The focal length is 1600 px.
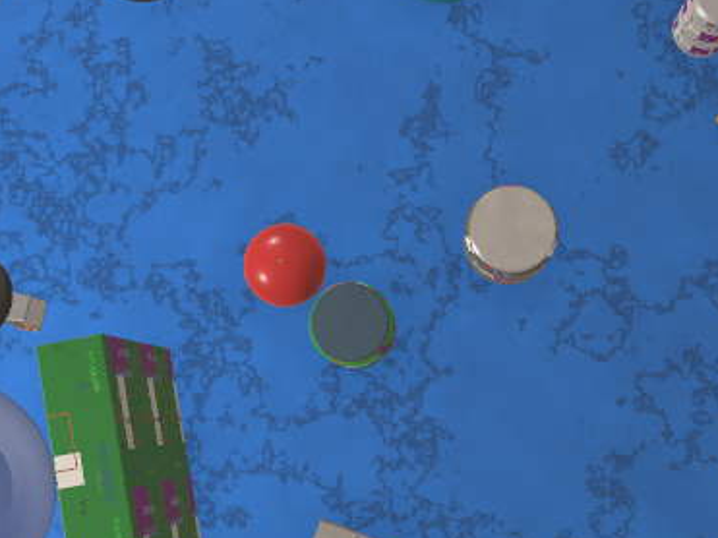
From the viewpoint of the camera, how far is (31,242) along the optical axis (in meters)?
1.552

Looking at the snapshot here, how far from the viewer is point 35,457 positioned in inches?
59.77

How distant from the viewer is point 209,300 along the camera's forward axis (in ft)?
5.044

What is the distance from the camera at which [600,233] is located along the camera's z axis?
1.523 metres

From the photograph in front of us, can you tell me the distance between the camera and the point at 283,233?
147.6 cm

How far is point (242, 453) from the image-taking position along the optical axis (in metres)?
1.523

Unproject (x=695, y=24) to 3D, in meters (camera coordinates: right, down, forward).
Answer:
(0.303, -0.220, 1.432)

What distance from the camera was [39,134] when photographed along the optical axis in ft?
5.122

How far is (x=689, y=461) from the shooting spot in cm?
150.0
